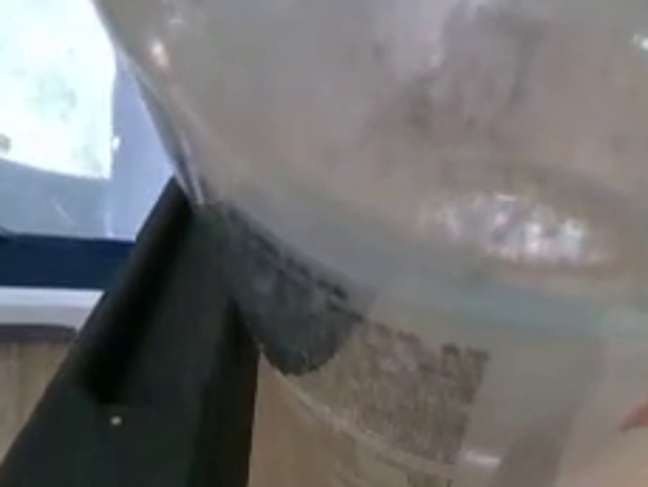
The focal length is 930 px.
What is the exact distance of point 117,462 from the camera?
0.254ft

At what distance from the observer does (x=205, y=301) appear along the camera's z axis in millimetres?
93

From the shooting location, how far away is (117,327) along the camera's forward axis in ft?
0.294

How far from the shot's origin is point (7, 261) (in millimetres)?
188
